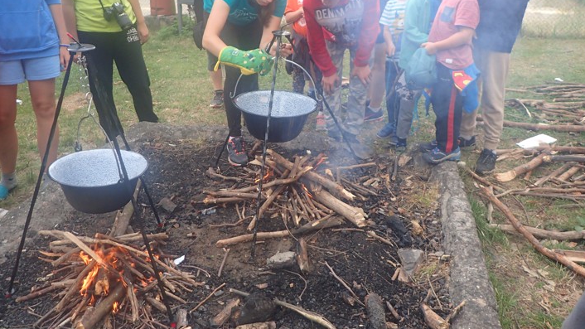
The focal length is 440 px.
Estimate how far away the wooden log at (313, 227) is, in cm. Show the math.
Opposite edges: (290, 232), (341, 218)
Real size ≈ 36.5 cm
Apparent size = sqrt((341 - 290)^2 + (232 - 218)^2) = 53 px
Distance from the camera = focal length * real size / apparent size = 440 * 36.5 / 53 = 303.0 cm
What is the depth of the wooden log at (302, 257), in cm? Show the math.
Opposite edges: (299, 238), (306, 273)
Real size ≈ 21.8 cm
Apparent size = sqrt((306 - 299)^2 + (273 - 238)^2) = 36 px
Distance from the camera = focal length * real size / apparent size = 440 * 21.8 / 36 = 266.4 cm
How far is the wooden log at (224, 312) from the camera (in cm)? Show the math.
Opposite edges: (239, 298), (212, 326)
Real size ≈ 20.5 cm
Apparent size = sqrt((239 - 212)^2 + (326 - 298)^2) = 39 px
Distance from the camera = focal length * real size / apparent size = 440 * 20.5 / 39 = 231.3 cm
